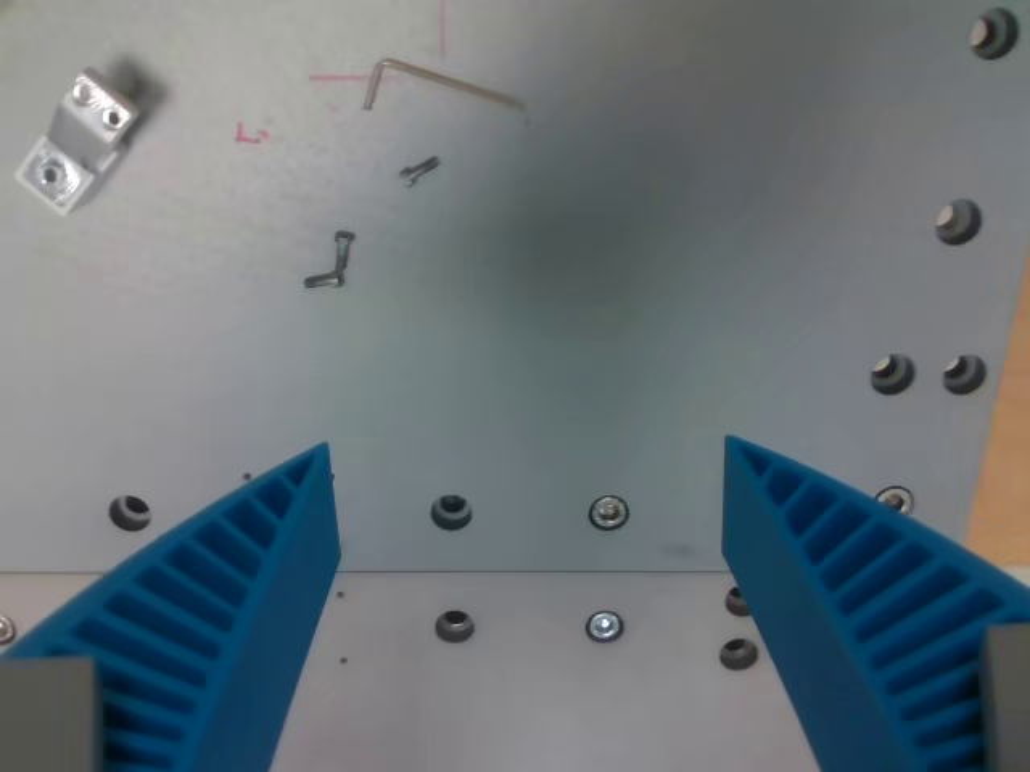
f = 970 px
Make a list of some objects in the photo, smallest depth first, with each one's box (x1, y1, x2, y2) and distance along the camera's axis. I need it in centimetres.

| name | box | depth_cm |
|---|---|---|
| silver metal bracket | [14, 68, 140, 214] | 34.8 |
| small metal screw | [304, 230, 356, 288] | 38.9 |
| small metal screw | [589, 495, 629, 531] | 43.5 |
| small metal screw | [876, 486, 914, 515] | 43.6 |
| small metal screw | [0, 614, 18, 647] | 45.6 |
| small metal screw | [586, 611, 624, 643] | 45.7 |

